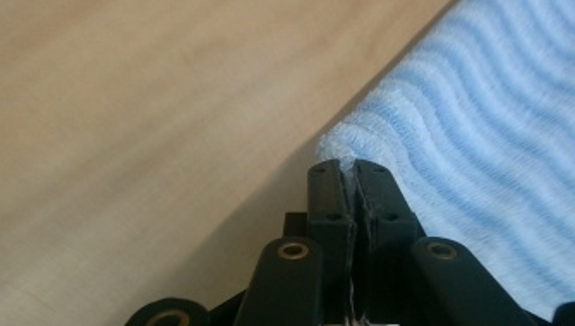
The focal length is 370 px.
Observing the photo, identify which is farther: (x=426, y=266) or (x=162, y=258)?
(x=162, y=258)

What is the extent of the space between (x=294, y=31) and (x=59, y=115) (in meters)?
0.096

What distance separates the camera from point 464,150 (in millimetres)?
136

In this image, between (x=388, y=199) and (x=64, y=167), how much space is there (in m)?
0.111

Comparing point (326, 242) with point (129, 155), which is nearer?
point (326, 242)

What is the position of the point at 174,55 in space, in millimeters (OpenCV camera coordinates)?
(-45, -42, 153)

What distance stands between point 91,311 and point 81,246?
0.021 metres

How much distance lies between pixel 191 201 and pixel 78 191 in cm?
3.8

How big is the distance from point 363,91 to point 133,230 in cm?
10.3

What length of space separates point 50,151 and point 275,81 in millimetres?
84

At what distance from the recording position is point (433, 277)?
63 mm

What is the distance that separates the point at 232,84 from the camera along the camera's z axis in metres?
0.151

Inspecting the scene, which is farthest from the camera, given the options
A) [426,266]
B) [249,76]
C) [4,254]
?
[249,76]

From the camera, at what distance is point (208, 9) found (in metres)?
0.162

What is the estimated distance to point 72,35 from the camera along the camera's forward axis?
0.149 meters

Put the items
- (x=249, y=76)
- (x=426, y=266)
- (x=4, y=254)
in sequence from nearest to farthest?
(x=426, y=266) < (x=4, y=254) < (x=249, y=76)

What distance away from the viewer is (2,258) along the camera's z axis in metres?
0.118

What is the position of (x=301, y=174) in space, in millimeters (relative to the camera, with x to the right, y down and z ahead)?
(5, 4, 141)

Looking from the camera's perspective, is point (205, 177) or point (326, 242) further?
point (205, 177)

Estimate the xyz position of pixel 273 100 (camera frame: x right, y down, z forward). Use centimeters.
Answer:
(-0.5, -2.5, 15.0)

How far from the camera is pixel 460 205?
126 mm

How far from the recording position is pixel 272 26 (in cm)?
16.2

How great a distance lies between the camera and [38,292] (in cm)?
11.6
